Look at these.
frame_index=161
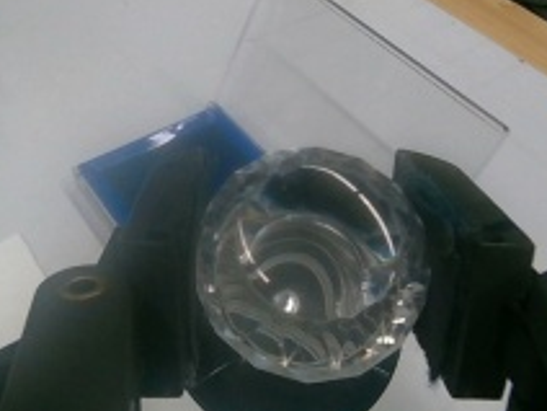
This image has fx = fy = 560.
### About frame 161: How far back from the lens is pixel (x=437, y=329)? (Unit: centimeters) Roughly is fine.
9 cm

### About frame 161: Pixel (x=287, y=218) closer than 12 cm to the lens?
yes

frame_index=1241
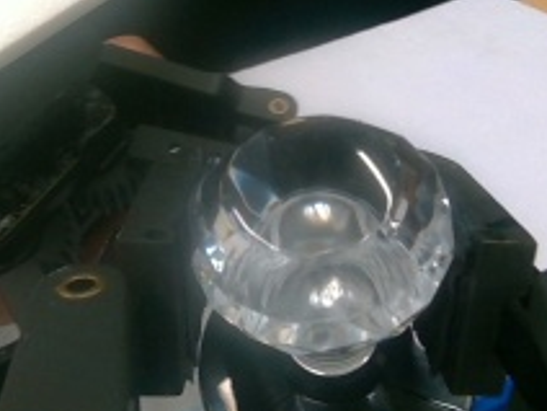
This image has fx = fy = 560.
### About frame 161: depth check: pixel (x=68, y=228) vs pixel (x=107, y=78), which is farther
pixel (x=107, y=78)

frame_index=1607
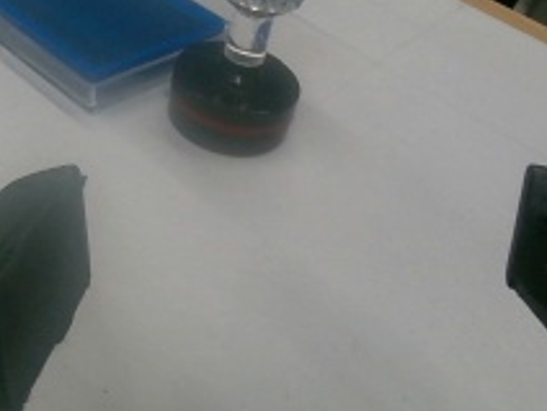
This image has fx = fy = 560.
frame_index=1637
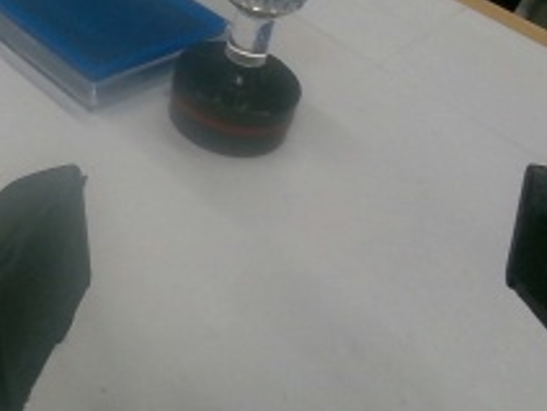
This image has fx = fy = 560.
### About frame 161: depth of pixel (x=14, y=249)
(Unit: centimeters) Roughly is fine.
26 cm

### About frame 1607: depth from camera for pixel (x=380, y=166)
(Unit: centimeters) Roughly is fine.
25 cm

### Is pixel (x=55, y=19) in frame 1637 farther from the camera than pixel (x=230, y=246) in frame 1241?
yes

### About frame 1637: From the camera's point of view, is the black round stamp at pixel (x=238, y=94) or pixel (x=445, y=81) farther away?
pixel (x=445, y=81)

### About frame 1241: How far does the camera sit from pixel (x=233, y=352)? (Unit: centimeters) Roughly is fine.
9 cm

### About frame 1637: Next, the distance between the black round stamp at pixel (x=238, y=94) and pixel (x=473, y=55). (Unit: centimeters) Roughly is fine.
21 cm

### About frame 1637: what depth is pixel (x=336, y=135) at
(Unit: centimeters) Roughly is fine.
25 cm

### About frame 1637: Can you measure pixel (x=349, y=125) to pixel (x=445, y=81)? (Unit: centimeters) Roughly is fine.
9 cm

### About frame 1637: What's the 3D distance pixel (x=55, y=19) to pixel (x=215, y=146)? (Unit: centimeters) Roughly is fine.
9 cm

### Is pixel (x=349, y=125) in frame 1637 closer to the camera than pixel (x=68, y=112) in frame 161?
yes

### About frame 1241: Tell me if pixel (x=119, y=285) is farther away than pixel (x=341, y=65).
no

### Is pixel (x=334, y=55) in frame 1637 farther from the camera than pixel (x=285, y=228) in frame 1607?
yes

